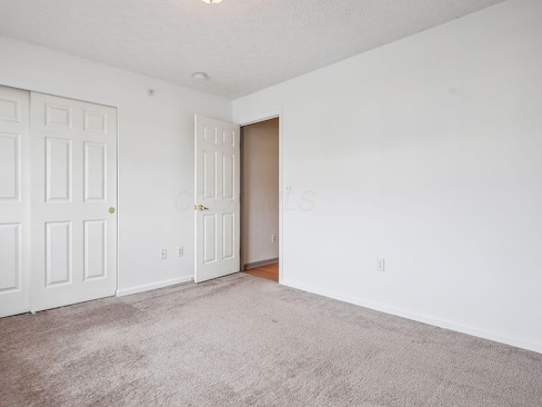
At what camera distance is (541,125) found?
2.29 metres

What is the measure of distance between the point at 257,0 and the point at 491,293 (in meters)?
2.81

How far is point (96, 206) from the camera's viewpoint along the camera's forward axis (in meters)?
3.06

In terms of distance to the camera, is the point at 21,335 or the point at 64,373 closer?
the point at 64,373

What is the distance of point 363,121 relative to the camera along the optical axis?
3.15 m

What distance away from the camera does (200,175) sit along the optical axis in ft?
12.5

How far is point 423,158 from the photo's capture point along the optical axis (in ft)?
9.14

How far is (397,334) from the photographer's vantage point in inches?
99.9

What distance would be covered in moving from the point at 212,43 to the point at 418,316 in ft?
10.1

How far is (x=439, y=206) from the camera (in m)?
2.71

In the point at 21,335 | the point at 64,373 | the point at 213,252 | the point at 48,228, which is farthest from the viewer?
the point at 213,252

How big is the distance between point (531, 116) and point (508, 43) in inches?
22.7

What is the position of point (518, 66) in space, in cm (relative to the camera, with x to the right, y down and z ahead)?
(178, -100, 237)

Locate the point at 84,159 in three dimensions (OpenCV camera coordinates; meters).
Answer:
(-1.93, -0.45, 2.97)

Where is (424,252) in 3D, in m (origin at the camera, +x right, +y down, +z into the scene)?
(1.32, 0.43, 2.78)

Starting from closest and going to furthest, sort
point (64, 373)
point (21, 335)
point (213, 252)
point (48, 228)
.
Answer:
point (64, 373)
point (21, 335)
point (48, 228)
point (213, 252)

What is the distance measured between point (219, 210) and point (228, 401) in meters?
2.68

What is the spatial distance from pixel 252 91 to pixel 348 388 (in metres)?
3.54

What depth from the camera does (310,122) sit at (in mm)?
3575

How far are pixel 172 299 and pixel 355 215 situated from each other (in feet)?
6.95

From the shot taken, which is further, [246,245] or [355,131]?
[246,245]

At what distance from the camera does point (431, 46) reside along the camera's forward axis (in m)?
2.74
